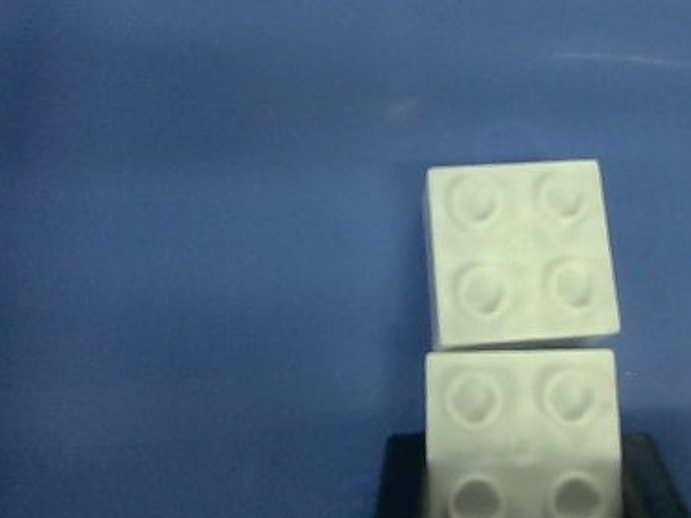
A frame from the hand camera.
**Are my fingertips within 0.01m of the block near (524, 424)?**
no

